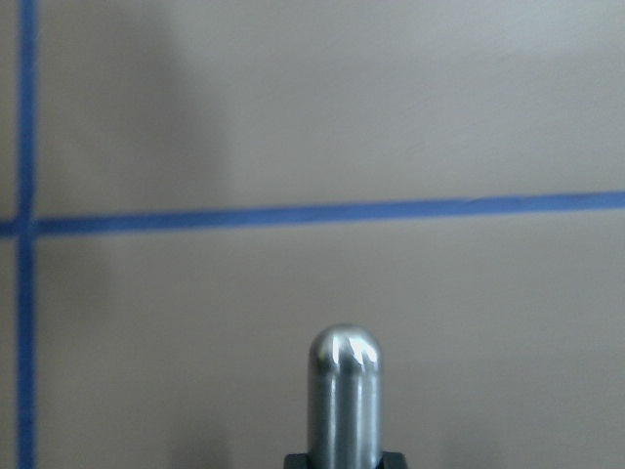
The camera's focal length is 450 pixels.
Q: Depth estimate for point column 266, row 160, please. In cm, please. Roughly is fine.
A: 24 centimetres.
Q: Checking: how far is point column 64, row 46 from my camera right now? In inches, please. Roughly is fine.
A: 9 inches.
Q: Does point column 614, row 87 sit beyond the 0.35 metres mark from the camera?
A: No.
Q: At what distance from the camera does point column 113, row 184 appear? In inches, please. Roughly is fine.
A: 9 inches.
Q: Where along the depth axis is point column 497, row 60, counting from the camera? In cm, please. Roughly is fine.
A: 25 centimetres.
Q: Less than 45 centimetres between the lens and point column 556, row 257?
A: Yes.
